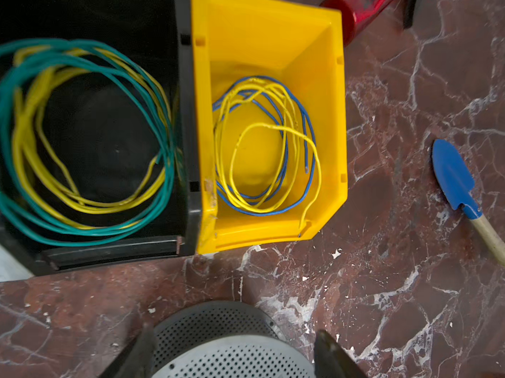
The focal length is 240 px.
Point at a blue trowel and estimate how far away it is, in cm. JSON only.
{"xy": [456, 179], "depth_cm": 34.2}
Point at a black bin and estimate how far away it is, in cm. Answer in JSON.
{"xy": [76, 253], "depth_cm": 18.0}
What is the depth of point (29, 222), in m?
0.15
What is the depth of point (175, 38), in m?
0.16
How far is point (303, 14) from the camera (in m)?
0.18
